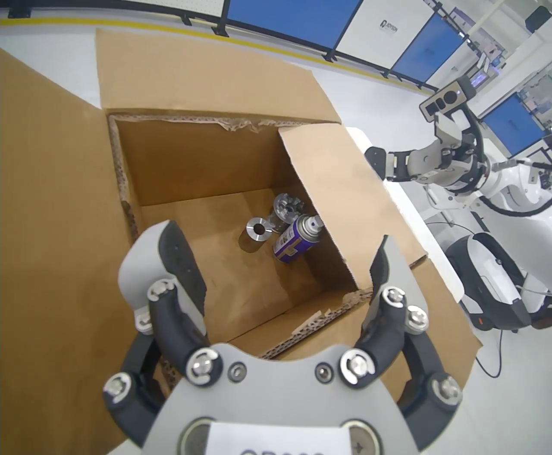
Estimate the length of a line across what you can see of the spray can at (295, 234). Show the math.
Physical size ≈ 4.0 cm
Opposite edges: (288, 227), (309, 248)
Size in the image = sqrt((309 - 288)^2 + (248 - 227)^2) = 30 px
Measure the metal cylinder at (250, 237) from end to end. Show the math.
Physical size ≈ 6.0 cm
Opposite edges: (241, 248), (266, 220)
Size in the image = sqrt((266 - 241)^2 + (248 - 220)^2) = 38 px
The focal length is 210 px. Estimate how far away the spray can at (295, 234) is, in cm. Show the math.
Depth = focal length * physical size / size in the image = 210 * 4.0 / 30 = 28.0 cm
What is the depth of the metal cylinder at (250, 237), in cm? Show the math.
Depth = focal length * physical size / size in the image = 210 * 6.0 / 38 = 33.2 cm
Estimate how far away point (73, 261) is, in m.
0.095
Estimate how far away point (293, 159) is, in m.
0.263
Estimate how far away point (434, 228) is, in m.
1.828
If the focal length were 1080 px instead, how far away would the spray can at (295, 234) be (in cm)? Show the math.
Depth = focal length * physical size / size in the image = 1080 * 4.0 / 30 = 144.0 cm
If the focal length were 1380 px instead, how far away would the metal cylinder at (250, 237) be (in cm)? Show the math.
Depth = focal length * physical size / size in the image = 1380 * 6.0 / 38 = 217.9 cm
